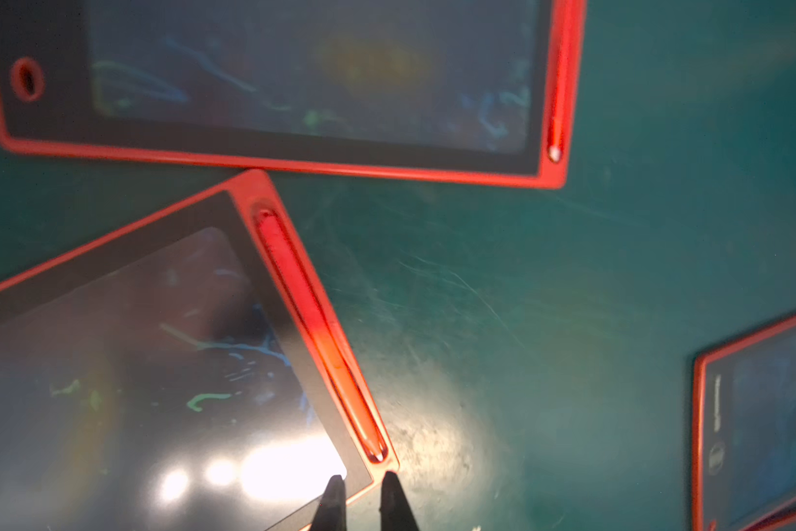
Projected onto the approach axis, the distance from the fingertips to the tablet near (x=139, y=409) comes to 3.1 centimetres.
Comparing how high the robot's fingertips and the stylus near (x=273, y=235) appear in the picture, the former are lower.
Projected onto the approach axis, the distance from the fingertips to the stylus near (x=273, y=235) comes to 6.1 centimetres.
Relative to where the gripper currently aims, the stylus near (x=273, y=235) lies 3.5 centimetres left and 4.9 centimetres up.
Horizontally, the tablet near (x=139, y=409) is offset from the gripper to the left.
